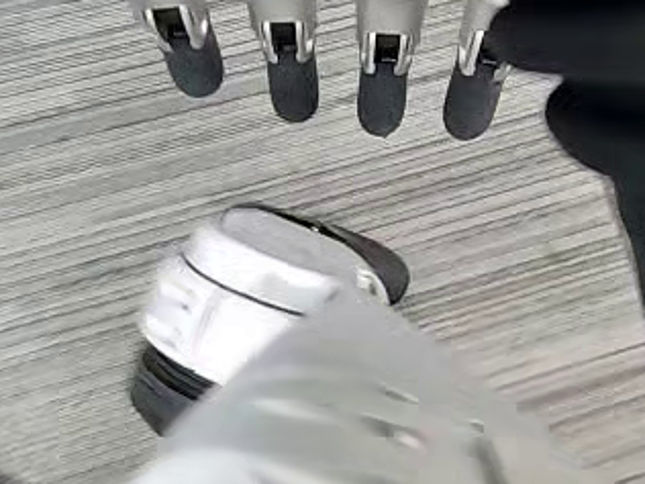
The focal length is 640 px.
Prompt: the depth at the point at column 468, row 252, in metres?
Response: Around 0.63 metres

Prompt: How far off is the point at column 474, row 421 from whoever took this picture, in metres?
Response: Around 0.13 metres

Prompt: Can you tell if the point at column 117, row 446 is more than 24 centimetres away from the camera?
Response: Yes

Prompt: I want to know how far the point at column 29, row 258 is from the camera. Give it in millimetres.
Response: Around 602 millimetres

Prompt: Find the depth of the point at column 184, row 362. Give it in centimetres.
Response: Around 24 centimetres

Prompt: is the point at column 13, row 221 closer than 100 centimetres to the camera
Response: Yes

